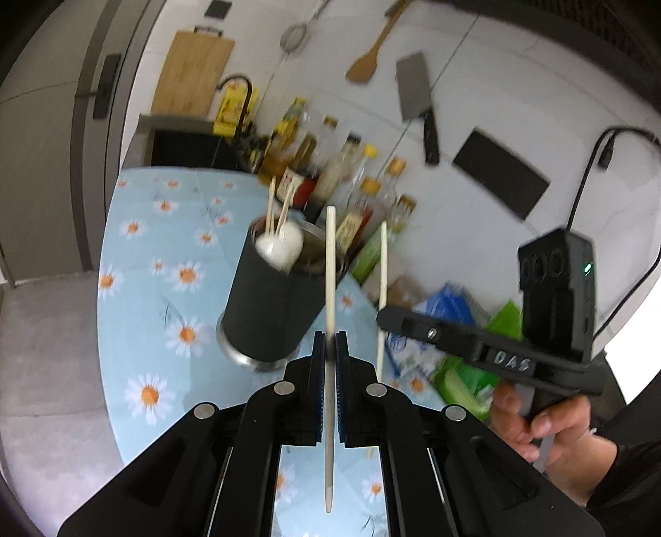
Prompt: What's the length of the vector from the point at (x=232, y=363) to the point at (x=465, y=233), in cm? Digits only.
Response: 43.0

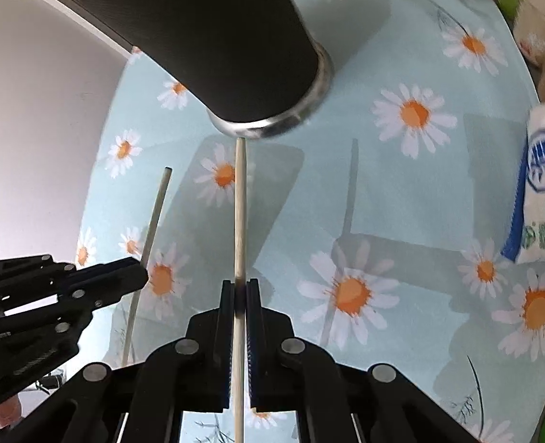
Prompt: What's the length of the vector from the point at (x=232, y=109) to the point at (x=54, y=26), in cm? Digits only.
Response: 158.7

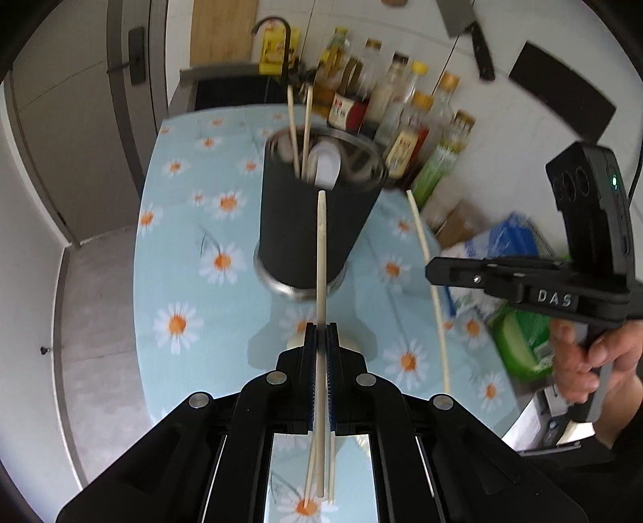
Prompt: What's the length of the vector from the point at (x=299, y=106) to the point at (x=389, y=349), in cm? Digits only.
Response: 67.1

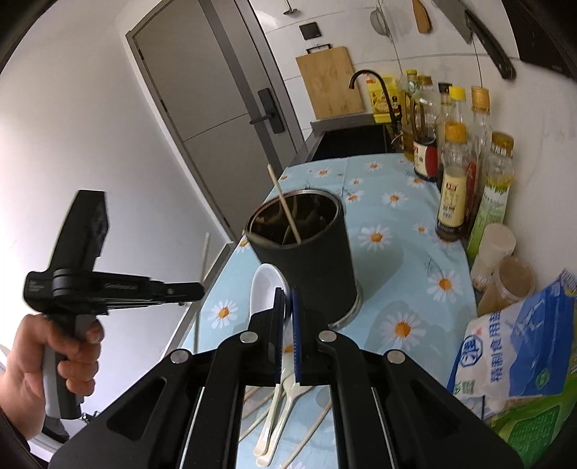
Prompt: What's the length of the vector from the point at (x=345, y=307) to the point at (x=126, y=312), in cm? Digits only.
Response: 140.4

